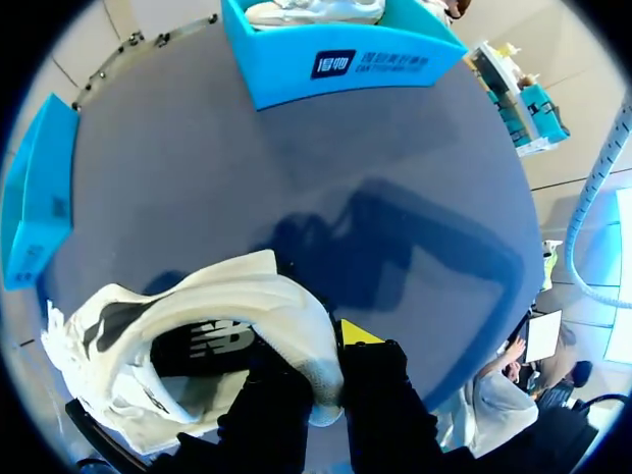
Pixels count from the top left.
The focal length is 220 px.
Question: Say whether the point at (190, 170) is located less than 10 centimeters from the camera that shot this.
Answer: No

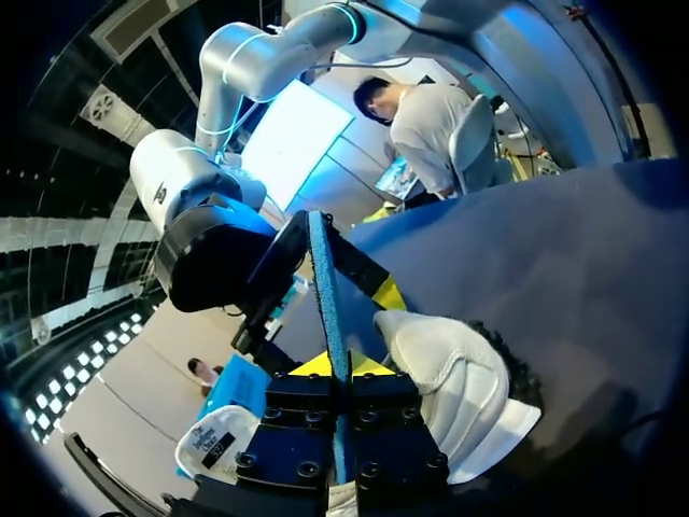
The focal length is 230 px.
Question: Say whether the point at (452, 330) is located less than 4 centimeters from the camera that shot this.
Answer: No

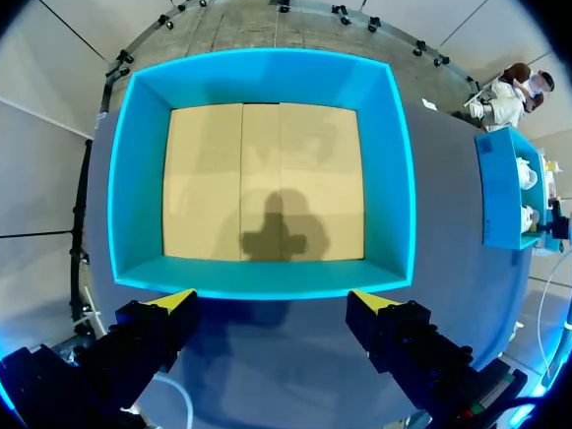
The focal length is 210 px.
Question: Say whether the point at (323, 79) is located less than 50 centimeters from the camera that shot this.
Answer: Yes

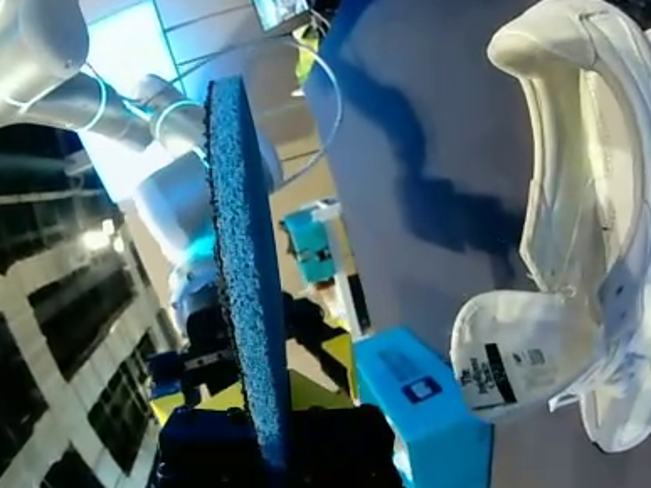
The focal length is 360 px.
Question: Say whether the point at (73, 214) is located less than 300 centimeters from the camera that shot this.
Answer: No

